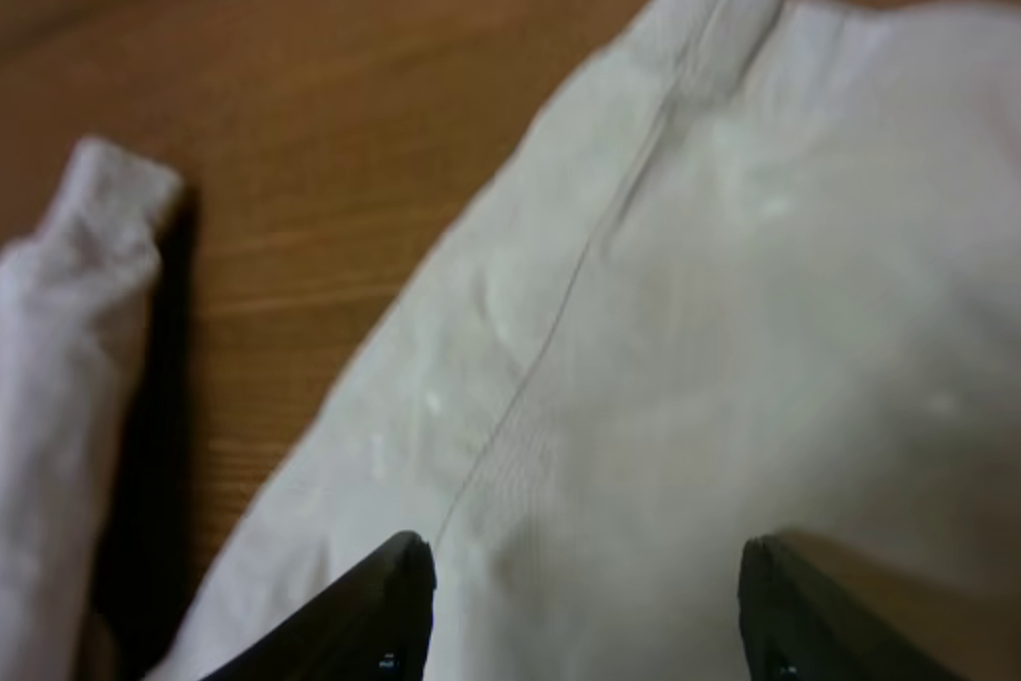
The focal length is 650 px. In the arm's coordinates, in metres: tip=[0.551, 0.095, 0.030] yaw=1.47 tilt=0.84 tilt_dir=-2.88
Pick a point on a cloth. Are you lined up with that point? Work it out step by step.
Cloth: at (54, 302)
Where the gripper would land, going straight down: (653, 567)
Gap right in the picture: about -0.171 m
Gap up in the picture: about 0.070 m
Picture right, in the arm's axes = (cos(yaw), sin(yaw)) = (cos(1.47), sin(1.47)) = (0.101, 0.995)
Picture up, in the arm's axes = (-sin(yaw), cos(yaw)) = (-0.995, 0.101)
Move = gap right * picture right + gap up * picture up = -0.171 * (0.101, 0.995) + 0.070 * (-0.995, 0.101) = (-0.087, -0.163) m
New position = tip + move = (0.551, 0.095) + (-0.087, -0.163) = (0.464, -0.068) m
Distance to move = sqrt((-0.087)^2 + (-0.163)^2) = 0.185 m
Lined up (within 0.02 m)? 0.185 >= 0.02, so no
